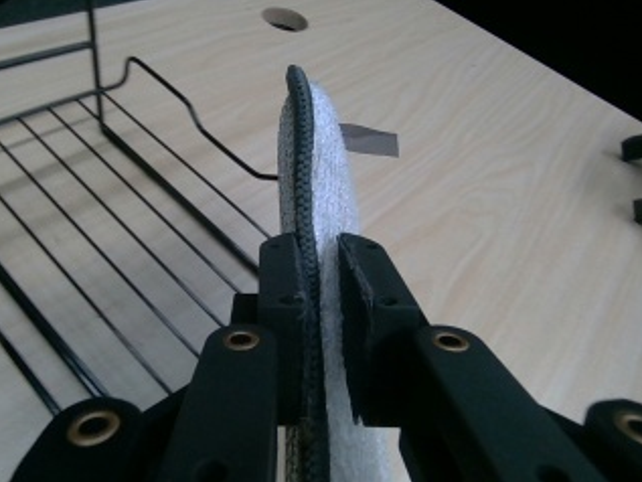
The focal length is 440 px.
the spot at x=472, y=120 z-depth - 43 centimetres
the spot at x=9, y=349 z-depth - 19 centimetres
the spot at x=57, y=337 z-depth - 20 centimetres
